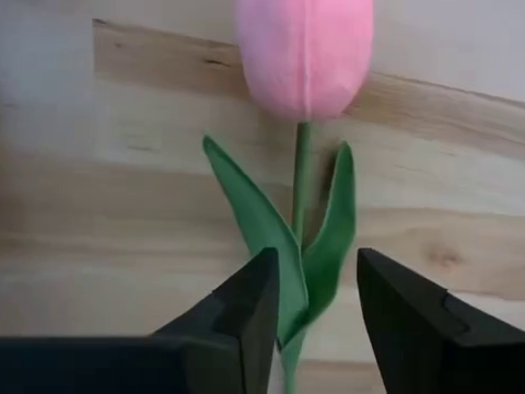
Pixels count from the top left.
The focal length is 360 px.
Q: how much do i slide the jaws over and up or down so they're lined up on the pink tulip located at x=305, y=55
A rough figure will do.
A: left 0 inches, then up 2 inches
